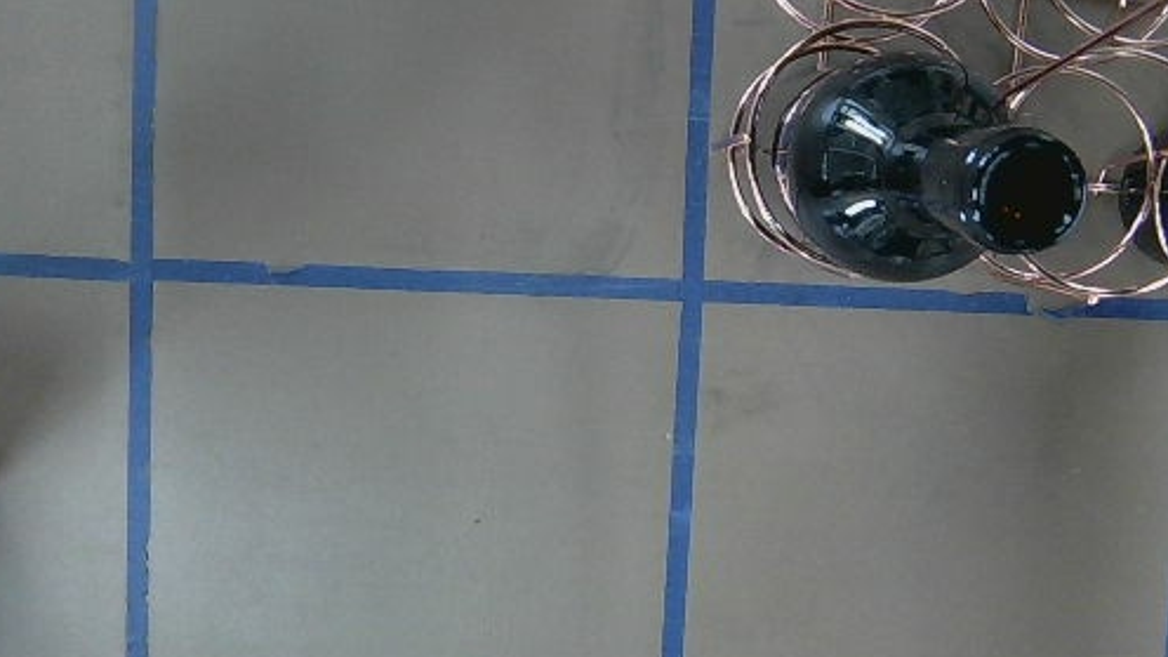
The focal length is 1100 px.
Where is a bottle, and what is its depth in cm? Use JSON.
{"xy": [907, 173], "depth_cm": 30.3}
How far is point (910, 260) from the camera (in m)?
0.333
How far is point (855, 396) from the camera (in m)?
0.499
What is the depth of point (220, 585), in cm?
49.7
